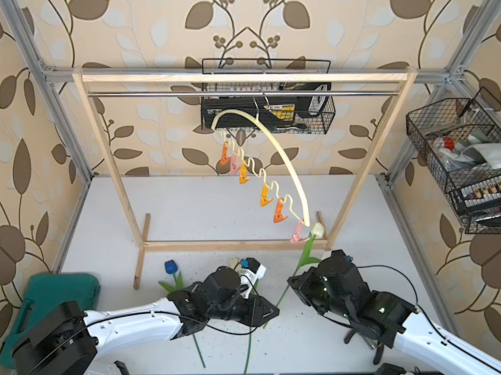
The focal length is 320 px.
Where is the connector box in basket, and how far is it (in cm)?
(472, 194), 70.9 cm
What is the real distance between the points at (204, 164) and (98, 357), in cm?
86.7
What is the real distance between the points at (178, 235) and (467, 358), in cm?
79.1
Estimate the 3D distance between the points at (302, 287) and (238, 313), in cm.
14.9
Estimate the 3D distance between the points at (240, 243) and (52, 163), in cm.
66.6
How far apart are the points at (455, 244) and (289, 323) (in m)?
0.552
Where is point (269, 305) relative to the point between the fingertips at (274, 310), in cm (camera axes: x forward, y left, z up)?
-3.6, 1.7, 2.3
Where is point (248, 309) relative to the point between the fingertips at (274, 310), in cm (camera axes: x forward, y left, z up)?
-7.4, 6.8, 2.7
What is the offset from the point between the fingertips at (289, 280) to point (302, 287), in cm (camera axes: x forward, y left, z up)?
-11.1, -0.3, 1.0
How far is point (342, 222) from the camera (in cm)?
89.7
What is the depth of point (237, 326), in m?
0.873
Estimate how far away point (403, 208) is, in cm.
119.2
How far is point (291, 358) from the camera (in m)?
0.821
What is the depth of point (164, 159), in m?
1.204
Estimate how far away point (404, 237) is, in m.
1.074
